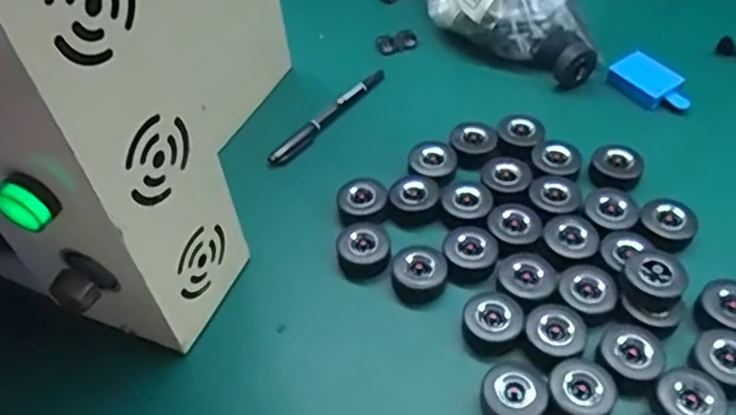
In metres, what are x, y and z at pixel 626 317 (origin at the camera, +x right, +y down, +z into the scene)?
(0.162, 0.069, 0.401)

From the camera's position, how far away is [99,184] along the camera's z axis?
294 millimetres

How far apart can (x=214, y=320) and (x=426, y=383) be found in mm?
143

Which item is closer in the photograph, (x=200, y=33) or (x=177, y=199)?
(x=177, y=199)

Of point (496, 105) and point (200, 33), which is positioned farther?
point (496, 105)

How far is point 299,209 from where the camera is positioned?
1.564 ft

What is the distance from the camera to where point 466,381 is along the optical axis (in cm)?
39.8

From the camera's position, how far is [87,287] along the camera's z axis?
13.98 inches

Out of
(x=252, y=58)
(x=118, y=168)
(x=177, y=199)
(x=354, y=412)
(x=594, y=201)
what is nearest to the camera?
(x=118, y=168)

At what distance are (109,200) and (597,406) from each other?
11.18 inches

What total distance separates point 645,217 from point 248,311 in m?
0.280

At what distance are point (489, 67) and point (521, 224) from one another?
205 millimetres

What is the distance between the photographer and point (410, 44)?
0.606 metres

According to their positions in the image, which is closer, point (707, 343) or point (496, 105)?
point (707, 343)

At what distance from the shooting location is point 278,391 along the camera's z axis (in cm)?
40.5

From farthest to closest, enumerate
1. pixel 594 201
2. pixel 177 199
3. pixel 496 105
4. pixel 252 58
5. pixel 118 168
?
pixel 496 105
pixel 252 58
pixel 594 201
pixel 177 199
pixel 118 168

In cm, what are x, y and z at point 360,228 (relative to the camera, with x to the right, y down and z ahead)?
(-0.5, 1.5, 45.4)

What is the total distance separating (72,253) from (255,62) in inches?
9.67

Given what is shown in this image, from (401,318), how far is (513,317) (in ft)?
0.246

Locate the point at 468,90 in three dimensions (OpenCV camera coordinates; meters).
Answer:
(0.095, -0.109, 0.602)

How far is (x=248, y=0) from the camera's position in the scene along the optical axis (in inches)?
20.14

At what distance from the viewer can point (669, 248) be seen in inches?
17.41

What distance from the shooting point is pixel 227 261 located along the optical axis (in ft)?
1.394
